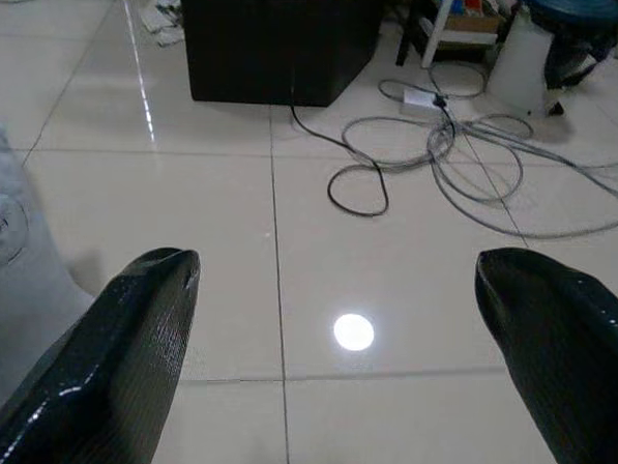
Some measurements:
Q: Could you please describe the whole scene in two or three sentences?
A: The camera looks down at a glossy, light tiled floor, with two dark, shiny gripper fingers reaching in from the lower left and lower right. A large black box-like object stands near the top, and loops of cable lie on the floor to its right. A bright round spot of light shows on the tiles near the middle, and a pale grey object is partly visible at the left edge.
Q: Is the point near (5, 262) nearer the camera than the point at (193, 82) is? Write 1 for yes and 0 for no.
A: 1
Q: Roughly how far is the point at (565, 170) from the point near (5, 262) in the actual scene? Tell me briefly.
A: Best guess: 116.0 cm.
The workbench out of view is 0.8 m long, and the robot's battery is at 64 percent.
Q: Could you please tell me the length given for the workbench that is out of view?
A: It is 0.8 m.
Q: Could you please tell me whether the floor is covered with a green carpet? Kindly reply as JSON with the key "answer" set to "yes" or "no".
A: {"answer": "no"}
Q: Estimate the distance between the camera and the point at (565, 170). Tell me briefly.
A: Estimated at 106.1 cm.
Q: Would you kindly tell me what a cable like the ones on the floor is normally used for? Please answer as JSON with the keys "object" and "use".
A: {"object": "cable", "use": "carrying electrical power or data between devices"}
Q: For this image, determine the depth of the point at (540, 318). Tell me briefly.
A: Around 7.8 cm.
